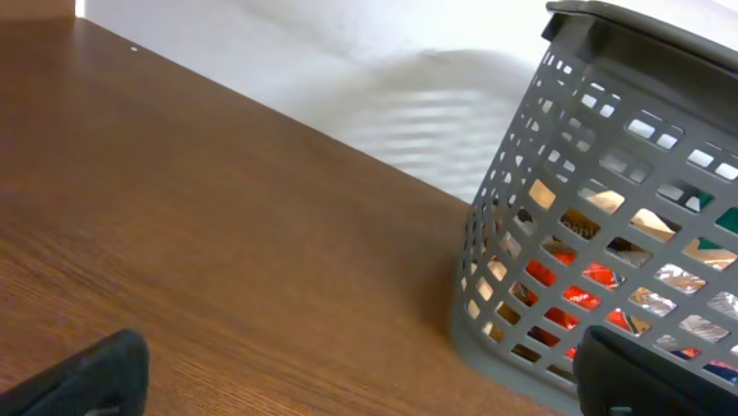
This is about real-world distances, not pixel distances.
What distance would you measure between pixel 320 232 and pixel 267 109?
11.16 inches

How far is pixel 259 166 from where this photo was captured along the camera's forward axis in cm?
48.8

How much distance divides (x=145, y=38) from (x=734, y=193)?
722 mm

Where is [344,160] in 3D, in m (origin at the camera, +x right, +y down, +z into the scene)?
(-0.034, -0.068, 0.594)

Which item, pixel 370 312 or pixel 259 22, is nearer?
pixel 370 312

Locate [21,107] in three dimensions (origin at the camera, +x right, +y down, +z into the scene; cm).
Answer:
(-33.9, -9.7, 40.4)

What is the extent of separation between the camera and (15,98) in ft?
1.349

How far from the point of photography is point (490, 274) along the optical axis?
0.321m

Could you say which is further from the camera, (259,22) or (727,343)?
(259,22)

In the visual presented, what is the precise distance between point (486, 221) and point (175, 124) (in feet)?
1.219

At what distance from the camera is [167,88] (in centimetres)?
55.5

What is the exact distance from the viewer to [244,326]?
30.2 centimetres

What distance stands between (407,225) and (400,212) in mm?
24

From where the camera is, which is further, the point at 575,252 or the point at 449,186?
the point at 449,186

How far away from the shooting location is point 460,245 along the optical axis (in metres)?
0.525

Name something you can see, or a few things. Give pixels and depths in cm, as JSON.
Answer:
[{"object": "basket", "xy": [566, 141], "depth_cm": 26.6}, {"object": "white wall", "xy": [348, 51], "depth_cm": 57.8}]

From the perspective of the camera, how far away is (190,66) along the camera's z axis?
2.084 ft

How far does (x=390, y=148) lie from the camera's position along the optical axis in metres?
0.628
